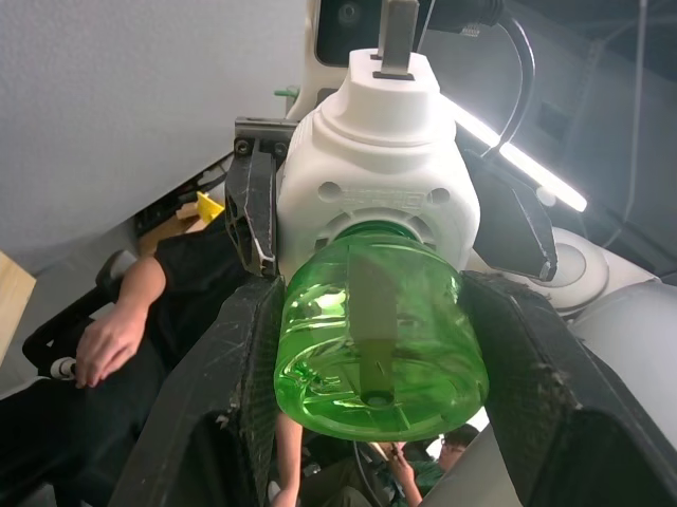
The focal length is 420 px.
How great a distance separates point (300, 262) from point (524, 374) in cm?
6.2

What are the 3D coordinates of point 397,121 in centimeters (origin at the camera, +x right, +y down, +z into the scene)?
(1.4, -2.9, 9.4)

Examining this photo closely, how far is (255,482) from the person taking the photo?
0.07 meters

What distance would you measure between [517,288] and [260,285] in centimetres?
5.3

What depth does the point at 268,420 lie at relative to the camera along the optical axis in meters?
0.08

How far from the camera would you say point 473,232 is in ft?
0.36

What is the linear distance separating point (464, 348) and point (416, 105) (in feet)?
0.17

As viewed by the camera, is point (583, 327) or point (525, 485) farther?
point (583, 327)

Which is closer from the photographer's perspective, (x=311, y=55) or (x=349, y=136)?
(x=349, y=136)

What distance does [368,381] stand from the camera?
8.3 cm

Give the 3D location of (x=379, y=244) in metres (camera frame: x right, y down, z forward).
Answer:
(0.010, -0.002, 0.094)

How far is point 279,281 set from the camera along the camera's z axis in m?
0.10

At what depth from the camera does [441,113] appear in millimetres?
100

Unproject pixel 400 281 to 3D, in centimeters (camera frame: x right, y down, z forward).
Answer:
(1.3, 0.6, 8.9)

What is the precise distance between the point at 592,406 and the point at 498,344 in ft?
0.07

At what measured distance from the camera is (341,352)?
0.08 meters

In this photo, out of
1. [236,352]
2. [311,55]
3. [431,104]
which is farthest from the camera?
[311,55]

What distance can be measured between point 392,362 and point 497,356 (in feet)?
0.07

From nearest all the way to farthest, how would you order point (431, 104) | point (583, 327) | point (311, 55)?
point (431, 104) → point (311, 55) → point (583, 327)

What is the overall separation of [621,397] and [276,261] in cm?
7.6

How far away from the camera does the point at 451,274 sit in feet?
0.31

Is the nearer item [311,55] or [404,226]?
[404,226]

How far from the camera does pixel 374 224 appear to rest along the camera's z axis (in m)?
0.10
